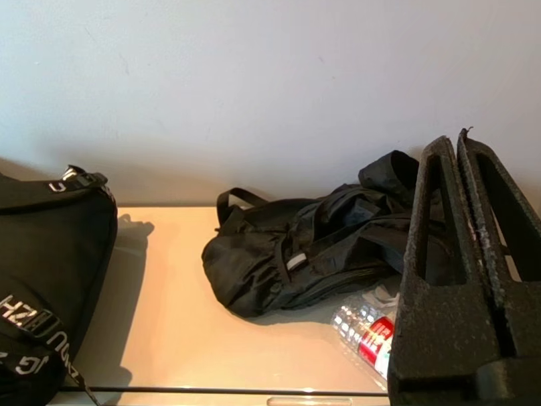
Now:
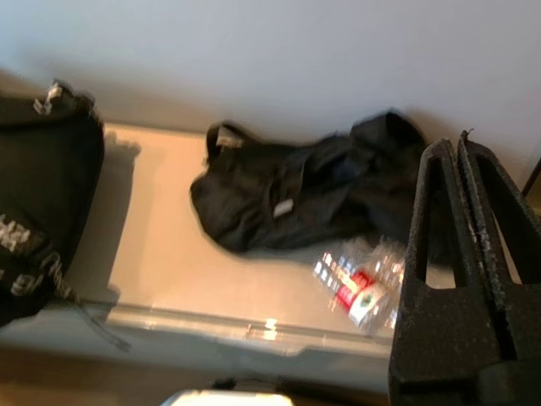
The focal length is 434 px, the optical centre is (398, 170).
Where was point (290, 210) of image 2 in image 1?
[303, 263]
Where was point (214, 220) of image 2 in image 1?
[226, 285]
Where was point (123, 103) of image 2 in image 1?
[135, 184]
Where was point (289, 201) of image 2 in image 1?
[302, 254]
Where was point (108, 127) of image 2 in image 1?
[122, 210]
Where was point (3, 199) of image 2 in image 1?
[10, 279]
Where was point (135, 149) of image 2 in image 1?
[148, 227]
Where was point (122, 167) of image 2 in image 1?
[135, 245]
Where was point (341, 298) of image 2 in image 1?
[365, 351]
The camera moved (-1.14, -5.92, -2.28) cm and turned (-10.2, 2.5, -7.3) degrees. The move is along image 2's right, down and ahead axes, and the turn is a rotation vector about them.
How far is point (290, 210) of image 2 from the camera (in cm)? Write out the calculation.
Same point in image 1: (303, 263)
Lens distortion: small
Without the rotation = (303, 263) rotated by (10.2, -2.5, 7.3) degrees = (279, 171)
Disparity in y = 171 - 210 = -39 px
Pixels from centre = 171 - 170 = 1 px
Depth = (focal length × move down - pixels from centre × move ahead) / disparity = (434 × (-5.92) - 1 × (-2.28)) / (-39) = (-2569.28 - (-2.28)) / (-39) = -2567 / (-39) = 65.8 cm
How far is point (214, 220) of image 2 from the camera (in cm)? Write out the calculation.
Same point in image 1: (226, 285)
Lens distortion: small
Without the rotation = (226, 285) rotated by (10.2, -2.5, 7.3) degrees = (200, 183)
Disparity in y = 183 - 220 = -37 px
Pixels from centre = 183 - 170 = 13 px
Depth = (focal length × move down - pixels from centre × move ahead) / disparity = (434 × (-5.92) - 13 × (-2.28)) / (-37) = (-2569.28 - (-29.64)) / (-37) = -2539.64 / (-37) = 68.6 cm
